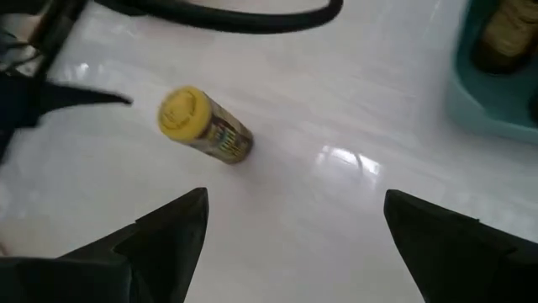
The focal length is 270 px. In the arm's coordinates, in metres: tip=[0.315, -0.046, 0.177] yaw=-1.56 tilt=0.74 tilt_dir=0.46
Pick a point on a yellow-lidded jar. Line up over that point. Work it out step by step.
Yellow-lidded jar: pixel (197, 123)
Where the gripper would land: (349, 219)
Offset right in the picture ≈ -0.108 m
Offset up in the picture ≈ 0.076 m
Picture right, in the arm's axes = (cos(yaw), sin(yaw)) = (cos(-1.56), sin(-1.56)) = (0.011, -1.000)
Picture up, in the arm's axes = (-sin(yaw), cos(yaw)) = (1.000, 0.011)
Move = offset right × picture right + offset up × picture up = -0.108 × (0.011, -1.000) + 0.076 × (1.000, 0.011) = (0.075, 0.109) m
New position = tip + move = (0.315, -0.046) + (0.075, 0.109) = (0.390, 0.063) m
Length of the move = √(0.075² + 0.109²) = 0.132 m
Lined up to begin with (within 0.02 m)? 0.132 ≥ 0.02, so no
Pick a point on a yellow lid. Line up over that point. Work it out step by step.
Yellow lid: pixel (186, 106)
Where the gripper would land: (349, 219)
Offset right in the picture ≈ -0.115 m
Offset up in the picture ≈ 0.090 m
Picture right, in the arm's axes = (cos(yaw), sin(yaw)) = (cos(-1.56), sin(-1.56)) = (0.011, -1.000)
Picture up, in the arm's axes = (-sin(yaw), cos(yaw)) = (1.000, 0.011)
Move = offset right × picture right + offset up × picture up = -0.115 × (0.011, -1.000) + 0.090 × (1.000, 0.011) = (0.089, 0.116) m
New position = tip + move = (0.315, -0.046) + (0.089, 0.116) = (0.404, 0.070) m
Length of the move = √(0.089² + 0.116²) = 0.146 m
Lined up to begin with (within 0.02 m)? 0.146 ≥ 0.02, so no
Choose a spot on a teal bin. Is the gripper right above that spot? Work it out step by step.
Teal bin: pixel (488, 98)
Where the gripper would land: (349, 219)
Offset right in the picture ≈ 0.134 m
Offset up in the picture ≈ 0.108 m
Picture right, in the arm's axes = (cos(yaw), sin(yaw)) = (cos(-1.56), sin(-1.56)) = (0.011, -1.000)
Picture up, in the arm's axes = (-sin(yaw), cos(yaw)) = (1.000, 0.011)
Move = offset right × picture right + offset up × picture up = 0.134 × (0.011, -1.000) + 0.108 × (1.000, 0.011) = (0.109, -0.133) m
New position = tip + move = (0.315, -0.046) + (0.109, -0.133) = (0.424, -0.179) m
Length of the move = √(0.109² + (-0.133)²) = 0.172 m
Lined up (within 0.02 m)? 0.172 ≥ 0.02, so no
